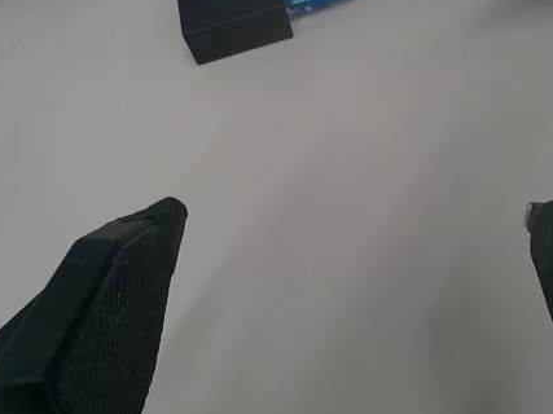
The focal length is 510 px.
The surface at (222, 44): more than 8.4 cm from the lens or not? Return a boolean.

True

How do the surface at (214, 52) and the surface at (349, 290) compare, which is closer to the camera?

The surface at (349, 290)

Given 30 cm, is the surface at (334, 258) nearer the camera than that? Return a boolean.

True

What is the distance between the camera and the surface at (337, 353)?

14.2 cm

